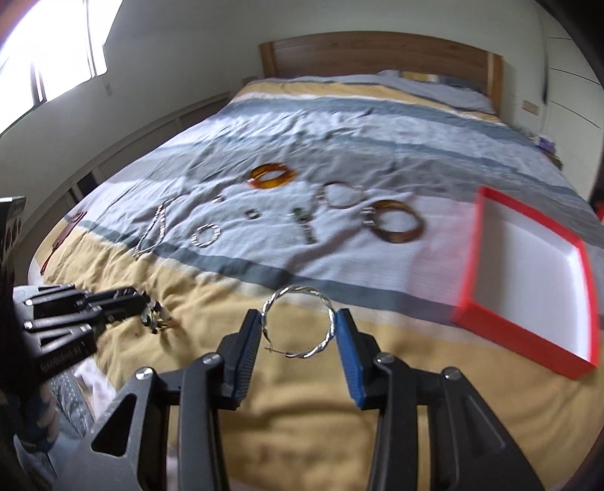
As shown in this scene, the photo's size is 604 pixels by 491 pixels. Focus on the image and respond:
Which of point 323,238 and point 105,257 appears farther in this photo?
point 105,257

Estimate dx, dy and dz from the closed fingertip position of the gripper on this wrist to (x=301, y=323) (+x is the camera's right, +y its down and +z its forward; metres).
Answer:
(0.002, 0.022, 0.060)

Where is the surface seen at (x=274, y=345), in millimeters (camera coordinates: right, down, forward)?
(-19, 74, 177)

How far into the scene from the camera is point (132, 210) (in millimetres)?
393

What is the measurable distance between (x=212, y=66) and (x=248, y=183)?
6.415 ft

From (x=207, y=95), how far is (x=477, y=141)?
1973 mm

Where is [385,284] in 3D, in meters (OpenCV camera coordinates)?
(0.082, 0.028, 0.207)

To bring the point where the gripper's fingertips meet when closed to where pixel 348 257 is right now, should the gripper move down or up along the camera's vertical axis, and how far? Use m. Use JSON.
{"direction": "up", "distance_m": 0.033}

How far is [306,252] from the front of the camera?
248mm

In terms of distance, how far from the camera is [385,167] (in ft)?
1.239

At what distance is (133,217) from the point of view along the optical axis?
0.368 meters

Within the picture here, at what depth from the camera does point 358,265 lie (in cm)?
22.9

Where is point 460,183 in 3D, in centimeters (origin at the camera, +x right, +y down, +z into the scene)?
(28.2, -12.3, 31.9)

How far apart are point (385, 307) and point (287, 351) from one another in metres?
0.092

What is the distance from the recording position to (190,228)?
31.1 cm

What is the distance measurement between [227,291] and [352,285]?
0.401 ft

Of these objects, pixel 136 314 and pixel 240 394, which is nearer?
pixel 240 394

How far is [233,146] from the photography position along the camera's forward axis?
562 millimetres

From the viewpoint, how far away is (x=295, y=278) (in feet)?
0.736

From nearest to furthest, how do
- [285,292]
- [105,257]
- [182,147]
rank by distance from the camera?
[285,292] → [105,257] → [182,147]

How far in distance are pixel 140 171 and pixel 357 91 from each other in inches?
43.68

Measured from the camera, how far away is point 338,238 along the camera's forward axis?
0.850 feet

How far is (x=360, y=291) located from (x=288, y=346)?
8.1 centimetres

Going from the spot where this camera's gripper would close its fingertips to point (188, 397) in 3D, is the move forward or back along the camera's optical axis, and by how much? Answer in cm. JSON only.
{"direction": "back", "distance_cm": 7.6}

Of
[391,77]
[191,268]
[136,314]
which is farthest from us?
[391,77]

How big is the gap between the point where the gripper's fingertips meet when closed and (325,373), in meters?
0.064
